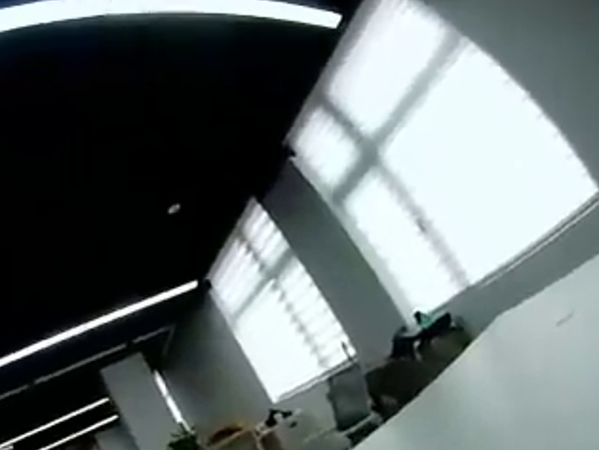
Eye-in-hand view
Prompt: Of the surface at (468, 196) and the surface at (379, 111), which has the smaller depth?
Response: The surface at (468, 196)

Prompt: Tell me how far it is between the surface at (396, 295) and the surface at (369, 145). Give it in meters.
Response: 1.22 metres

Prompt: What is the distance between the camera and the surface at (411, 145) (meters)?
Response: 2.92 metres

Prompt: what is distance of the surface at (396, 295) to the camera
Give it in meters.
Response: 3.25 metres

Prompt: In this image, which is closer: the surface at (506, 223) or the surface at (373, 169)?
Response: The surface at (506, 223)

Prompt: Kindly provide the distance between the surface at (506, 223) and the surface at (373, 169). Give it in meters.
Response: 1.17 metres

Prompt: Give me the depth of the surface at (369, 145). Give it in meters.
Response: 3.21 metres

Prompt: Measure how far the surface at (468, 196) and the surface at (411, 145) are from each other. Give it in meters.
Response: 0.56 metres

